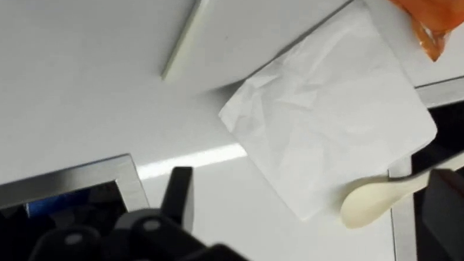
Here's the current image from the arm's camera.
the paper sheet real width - 0.120 meters
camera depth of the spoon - 0.334 meters
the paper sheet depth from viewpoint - 0.307 meters
